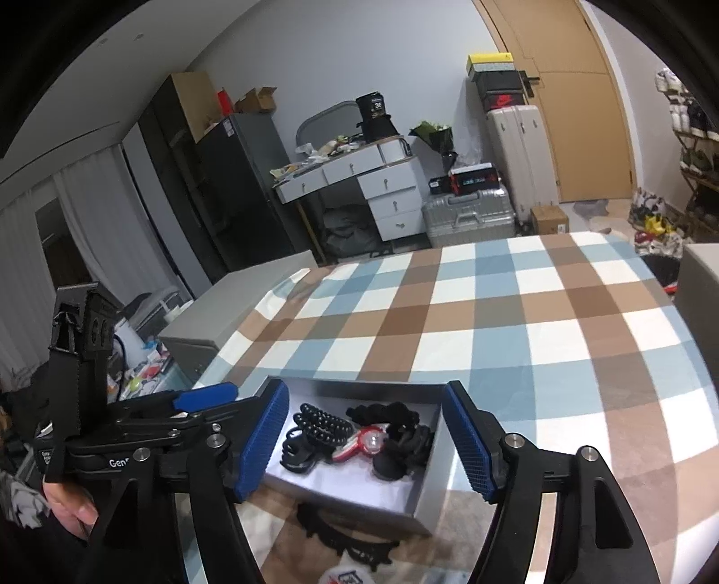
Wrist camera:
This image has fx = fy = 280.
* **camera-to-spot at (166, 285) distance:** 2767 mm
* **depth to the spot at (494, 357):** 261 mm
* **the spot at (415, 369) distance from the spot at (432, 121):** 1957 mm
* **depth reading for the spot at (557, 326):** 255 mm
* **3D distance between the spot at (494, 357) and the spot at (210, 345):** 479 mm
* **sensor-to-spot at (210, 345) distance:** 470 mm
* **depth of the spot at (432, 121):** 1584 mm
